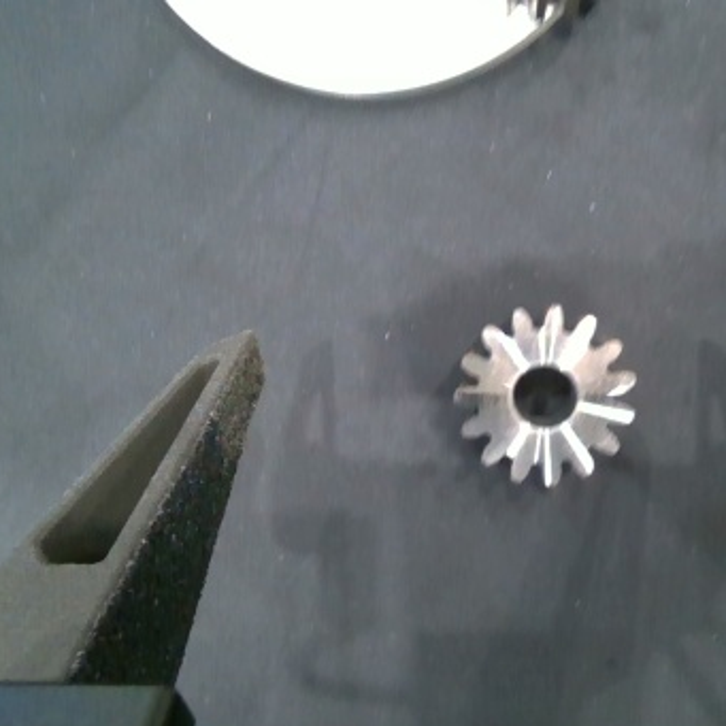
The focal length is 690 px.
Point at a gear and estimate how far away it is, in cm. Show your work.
Position in the image: (546, 399)
Edge pixels: (483, 334), (601, 452)
Size in the image = √((601 - 483)² + (452 - 334)²) = 167 px
Real size ≈ 3.9 cm
Distance from the camera = focal length · real size / size in the image = 690 · 3.9 / 167 = 16.1 cm
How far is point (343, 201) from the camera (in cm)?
18.4
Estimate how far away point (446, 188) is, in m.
0.182
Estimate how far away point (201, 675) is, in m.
0.198
